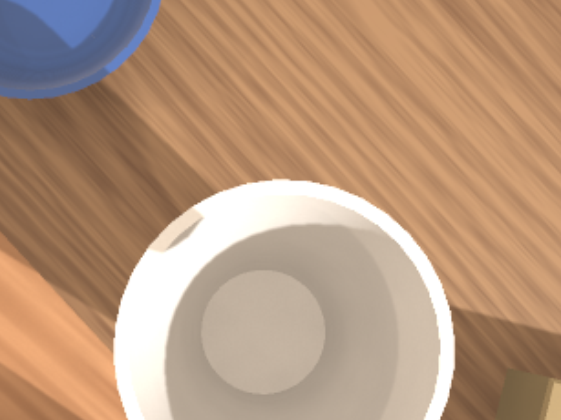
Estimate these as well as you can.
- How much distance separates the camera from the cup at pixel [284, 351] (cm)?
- I'd say 24.6 centimetres.
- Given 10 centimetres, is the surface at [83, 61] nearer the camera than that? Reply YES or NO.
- NO
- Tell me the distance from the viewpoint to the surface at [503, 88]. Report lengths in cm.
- Approximately 26.9 centimetres.
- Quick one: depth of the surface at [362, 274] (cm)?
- It's roughly 18.5 centimetres from the lens.
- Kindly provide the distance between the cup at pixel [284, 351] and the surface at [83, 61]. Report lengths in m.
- 0.124 metres or so.
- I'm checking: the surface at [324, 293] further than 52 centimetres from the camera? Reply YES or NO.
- NO
